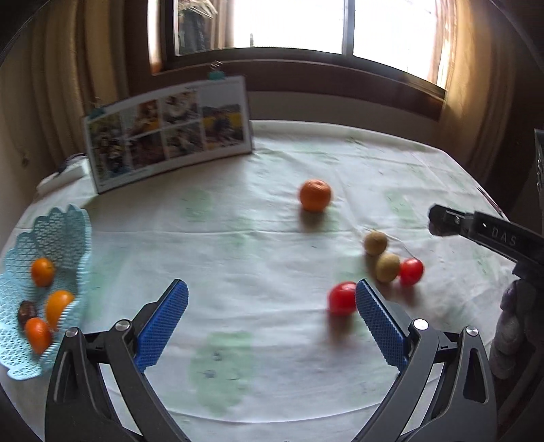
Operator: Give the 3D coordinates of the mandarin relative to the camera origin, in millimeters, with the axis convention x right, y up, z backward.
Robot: (50, 32, -226)
